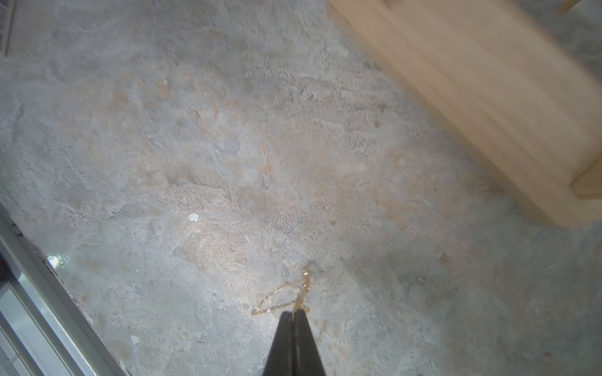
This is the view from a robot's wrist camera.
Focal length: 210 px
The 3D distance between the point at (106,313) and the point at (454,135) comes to 32 cm.
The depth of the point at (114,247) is 19 cm.
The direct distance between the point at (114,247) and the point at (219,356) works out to 13 cm.
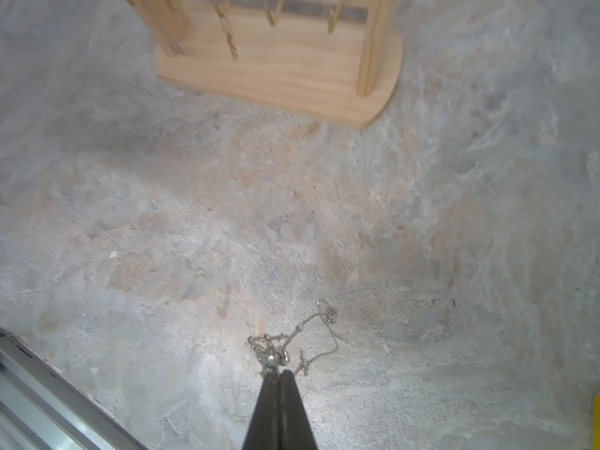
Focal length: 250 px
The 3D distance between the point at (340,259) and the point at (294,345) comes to 8 cm.
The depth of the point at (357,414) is 20 cm.
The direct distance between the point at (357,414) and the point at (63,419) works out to 29 cm.
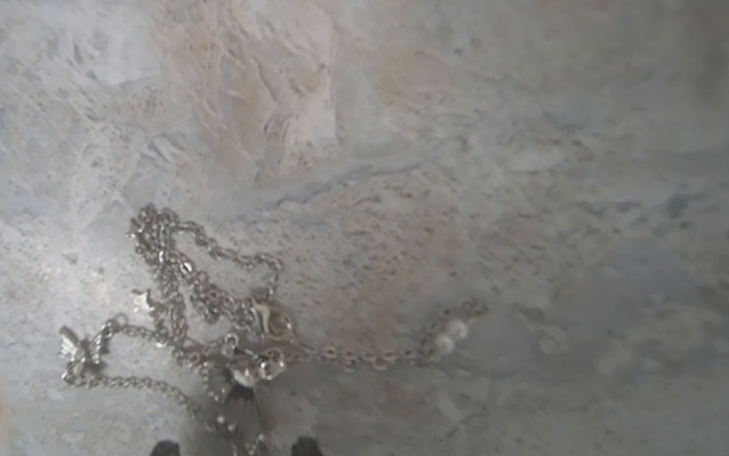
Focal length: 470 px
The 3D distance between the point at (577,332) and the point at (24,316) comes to 11 cm.
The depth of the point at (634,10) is 9 cm.
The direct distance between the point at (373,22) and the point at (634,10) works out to 4 cm.
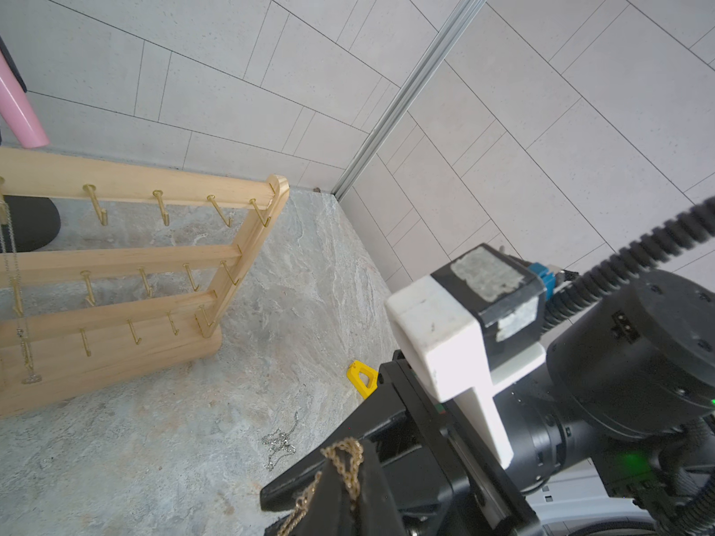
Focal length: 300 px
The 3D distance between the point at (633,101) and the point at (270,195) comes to 66 cm.
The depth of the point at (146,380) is 37 cm.
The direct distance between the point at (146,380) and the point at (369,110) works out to 72 cm.
